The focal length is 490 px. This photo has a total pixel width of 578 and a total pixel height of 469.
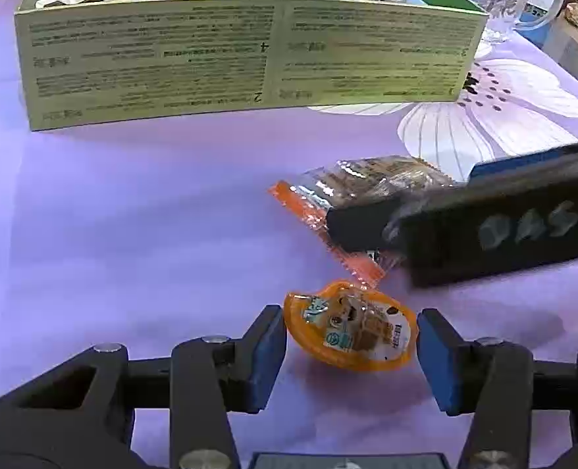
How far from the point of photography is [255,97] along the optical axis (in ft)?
0.89

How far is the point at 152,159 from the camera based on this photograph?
235mm

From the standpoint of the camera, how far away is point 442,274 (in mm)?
110

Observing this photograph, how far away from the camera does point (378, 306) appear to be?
0.16m

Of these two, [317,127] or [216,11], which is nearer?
[216,11]

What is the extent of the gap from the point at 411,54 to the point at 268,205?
0.457 ft

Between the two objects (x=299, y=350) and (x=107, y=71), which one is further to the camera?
(x=107, y=71)

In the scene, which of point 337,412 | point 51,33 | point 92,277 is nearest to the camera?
point 337,412

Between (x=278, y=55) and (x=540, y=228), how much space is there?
19.4 cm

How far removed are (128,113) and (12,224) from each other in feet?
0.30

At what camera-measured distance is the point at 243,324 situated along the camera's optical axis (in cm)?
17.8

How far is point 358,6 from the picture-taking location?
0.25 m

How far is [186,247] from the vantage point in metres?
0.20

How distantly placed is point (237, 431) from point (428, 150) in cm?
19.3

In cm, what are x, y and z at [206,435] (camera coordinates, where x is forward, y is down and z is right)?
(7.0, 3.0, -1.3)

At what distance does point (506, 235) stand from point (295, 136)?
0.18 meters

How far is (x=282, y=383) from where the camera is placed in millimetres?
163

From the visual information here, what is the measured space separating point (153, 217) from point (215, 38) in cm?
9.8

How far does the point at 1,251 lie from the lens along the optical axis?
0.18 m

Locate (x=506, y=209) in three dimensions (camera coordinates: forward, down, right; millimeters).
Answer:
(100, -5, 47)

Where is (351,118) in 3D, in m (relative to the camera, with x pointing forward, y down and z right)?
(0.284, -0.068, 0.036)

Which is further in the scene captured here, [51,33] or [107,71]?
[107,71]

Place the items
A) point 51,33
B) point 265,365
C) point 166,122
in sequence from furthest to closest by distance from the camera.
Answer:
point 166,122 > point 51,33 > point 265,365
